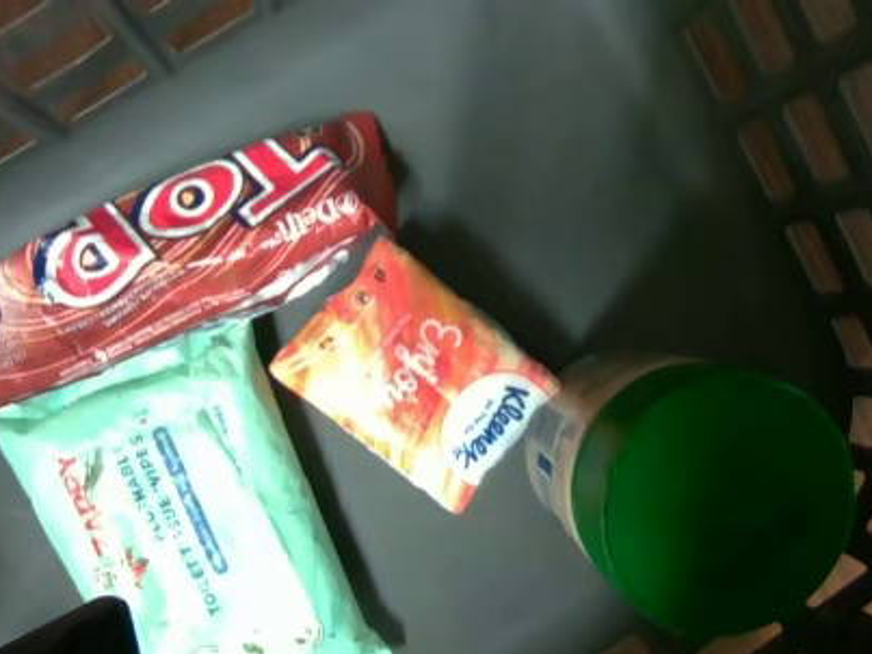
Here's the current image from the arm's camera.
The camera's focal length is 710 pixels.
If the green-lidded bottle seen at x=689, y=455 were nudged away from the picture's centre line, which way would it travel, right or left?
right
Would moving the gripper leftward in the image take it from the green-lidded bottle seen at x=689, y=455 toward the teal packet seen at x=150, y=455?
yes
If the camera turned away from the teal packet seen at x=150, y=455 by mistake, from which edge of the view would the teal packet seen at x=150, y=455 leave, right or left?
left
